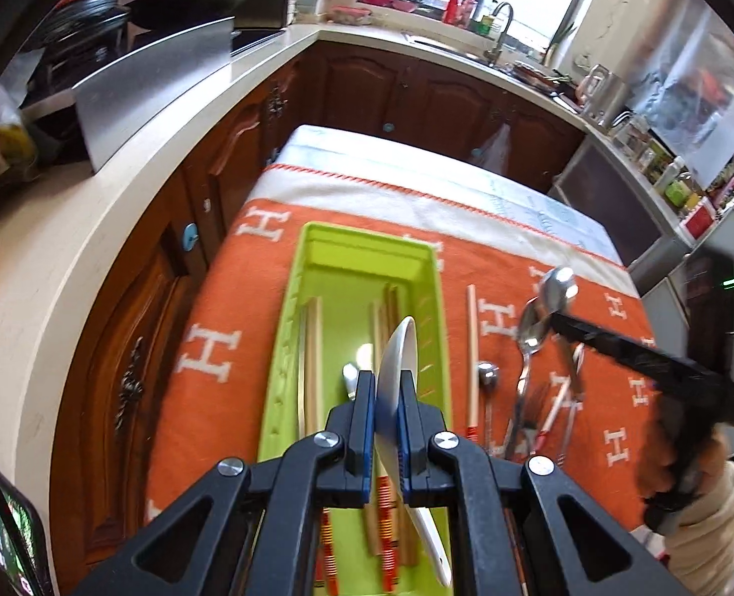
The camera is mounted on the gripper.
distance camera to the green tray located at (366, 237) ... 10.4 inches
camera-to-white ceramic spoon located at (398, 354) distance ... 4.7 inches
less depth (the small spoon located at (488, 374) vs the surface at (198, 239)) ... the small spoon located at (488, 374)
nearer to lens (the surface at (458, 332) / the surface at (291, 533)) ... the surface at (291, 533)
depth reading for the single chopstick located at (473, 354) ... 10.5 inches
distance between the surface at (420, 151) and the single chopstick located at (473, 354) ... 14.6 inches
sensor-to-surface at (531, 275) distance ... 14.0 inches
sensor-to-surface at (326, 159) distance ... 15.8 inches
